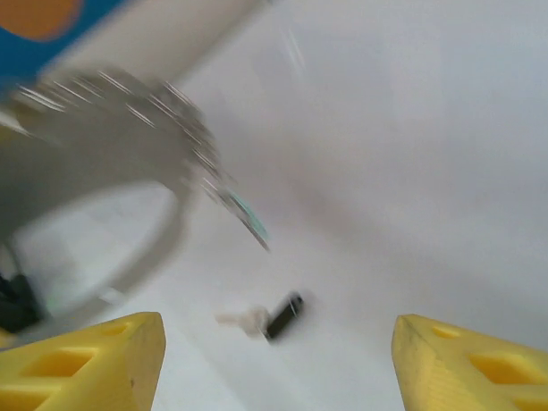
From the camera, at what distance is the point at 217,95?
567 millimetres

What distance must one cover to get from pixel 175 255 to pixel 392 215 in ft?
0.771

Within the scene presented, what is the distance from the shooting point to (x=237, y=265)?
352mm

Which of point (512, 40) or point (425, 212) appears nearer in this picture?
point (425, 212)

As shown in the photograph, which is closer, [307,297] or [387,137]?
[307,297]

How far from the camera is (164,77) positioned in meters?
0.737

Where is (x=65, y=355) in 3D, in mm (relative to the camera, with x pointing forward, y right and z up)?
(72, -43, -31)

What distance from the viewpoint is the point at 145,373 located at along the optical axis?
83 millimetres

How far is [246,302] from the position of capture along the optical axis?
0.323m

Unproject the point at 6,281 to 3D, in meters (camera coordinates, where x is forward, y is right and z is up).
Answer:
(0.440, -0.338, -0.097)

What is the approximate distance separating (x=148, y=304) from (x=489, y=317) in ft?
1.011

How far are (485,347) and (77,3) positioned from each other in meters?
0.737

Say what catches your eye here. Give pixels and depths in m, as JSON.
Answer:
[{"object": "tabletop", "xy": [418, 169], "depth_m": 0.336}]

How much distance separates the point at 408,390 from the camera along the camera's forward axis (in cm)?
8.5

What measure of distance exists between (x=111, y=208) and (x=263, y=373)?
0.338 meters

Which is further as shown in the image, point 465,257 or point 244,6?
point 244,6

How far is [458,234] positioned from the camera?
0.284 metres

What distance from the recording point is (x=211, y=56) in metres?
0.666
